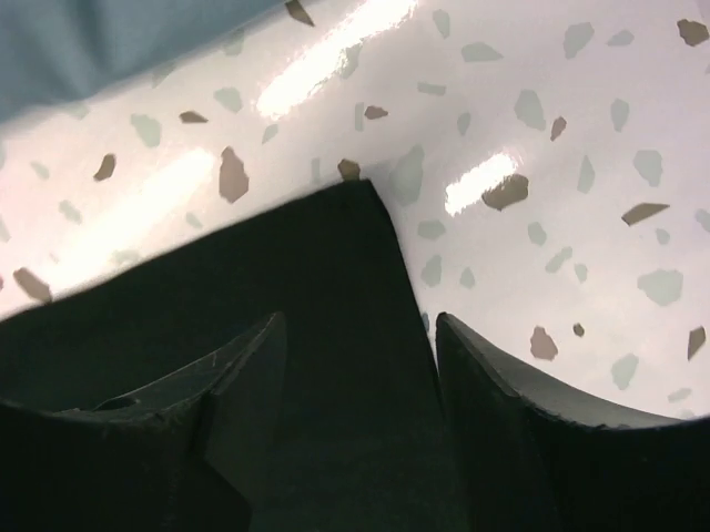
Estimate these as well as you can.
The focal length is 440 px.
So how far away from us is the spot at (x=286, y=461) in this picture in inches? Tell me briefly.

About 9.7 inches.

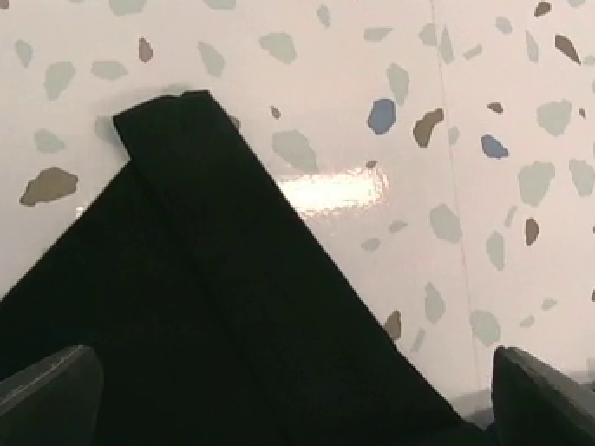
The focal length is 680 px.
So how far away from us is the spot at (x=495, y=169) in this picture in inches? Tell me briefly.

About 11.8 inches.

